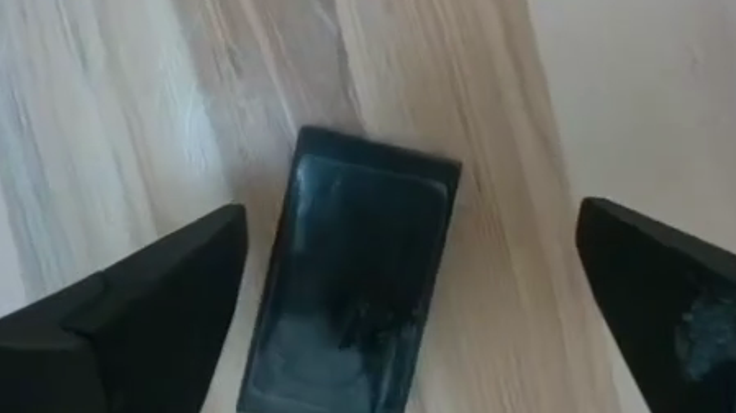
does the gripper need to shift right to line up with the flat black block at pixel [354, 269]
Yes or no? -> no
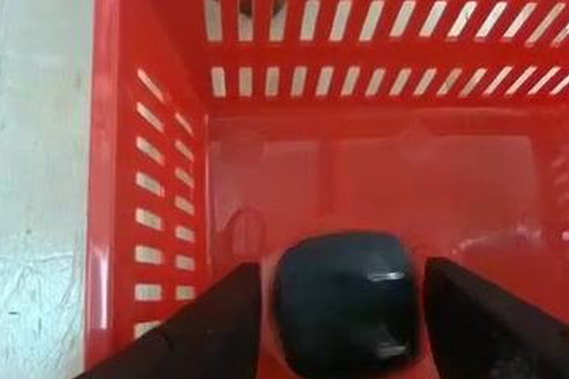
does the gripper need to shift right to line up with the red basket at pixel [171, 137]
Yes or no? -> no
